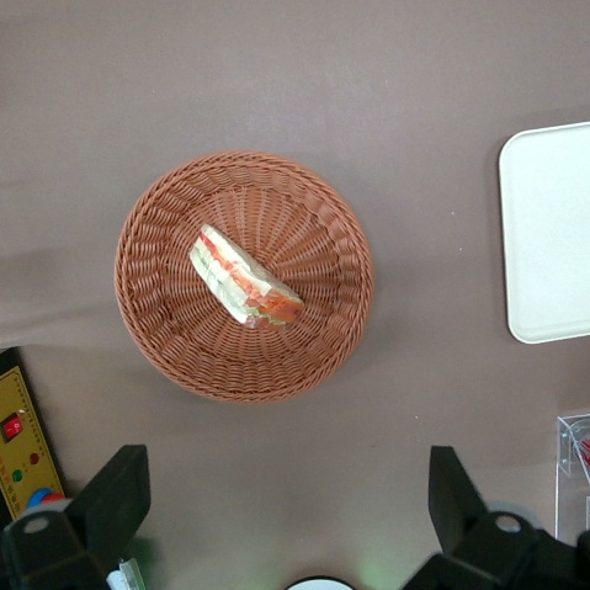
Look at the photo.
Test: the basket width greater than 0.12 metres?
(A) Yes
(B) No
(A)
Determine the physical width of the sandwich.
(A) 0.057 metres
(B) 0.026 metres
(A)
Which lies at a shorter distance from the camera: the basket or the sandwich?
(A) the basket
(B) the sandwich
(B)
